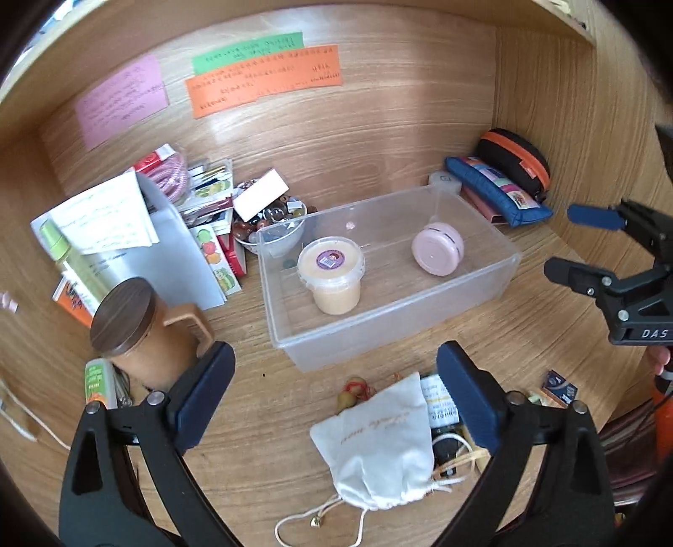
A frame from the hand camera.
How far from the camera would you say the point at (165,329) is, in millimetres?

196

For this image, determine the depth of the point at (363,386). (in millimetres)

215

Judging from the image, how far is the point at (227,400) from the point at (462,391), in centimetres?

23.7

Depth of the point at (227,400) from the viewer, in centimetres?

22.9

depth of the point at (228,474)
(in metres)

0.172

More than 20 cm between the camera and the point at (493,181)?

Yes.

